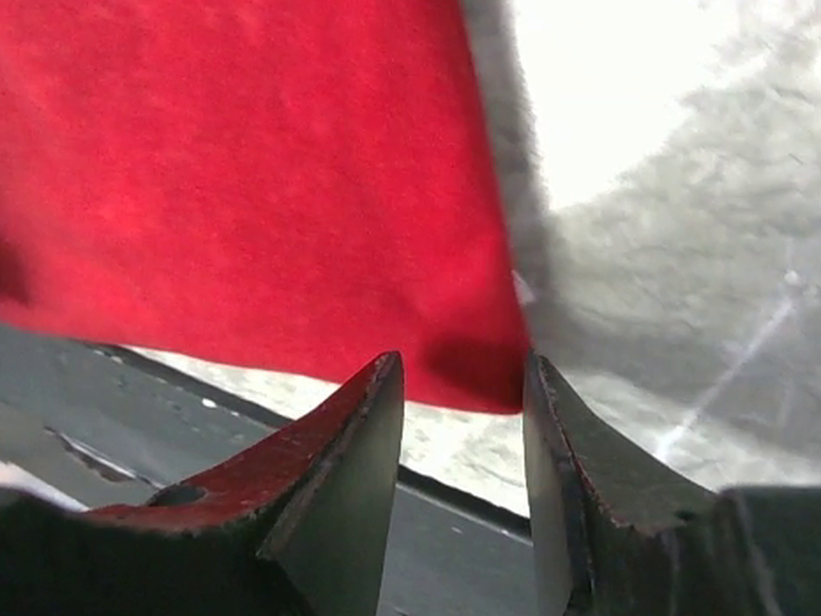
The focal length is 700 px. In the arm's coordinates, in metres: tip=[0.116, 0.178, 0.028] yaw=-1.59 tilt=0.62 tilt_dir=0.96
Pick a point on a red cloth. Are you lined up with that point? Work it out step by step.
Red cloth: pixel (195, 115)
Spot straight below the gripper: (491, 339)
Offset right in the image ≈ -0.074 m
Offset up in the image ≈ 0.045 m
Image right, in the arm's axes = (cos(yaw), sin(yaw)) = (cos(-1.59), sin(-1.59)) = (-0.019, -1.000)
Image up, in the arm's axes = (-sin(yaw), cos(yaw)) = (1.000, -0.019)
Move = offset right × image right + offset up × image up = -0.074 × (-0.019, -1.000) + 0.045 × (1.000, -0.019) = (0.046, 0.073) m
Target = tip + move = (0.116, 0.178) + (0.046, 0.073) = (0.162, 0.251) m
Length of the move = √(0.046² + 0.073²) = 0.086 m
Lined up (within 0.02 m)? 0.086 ≥ 0.02, so no
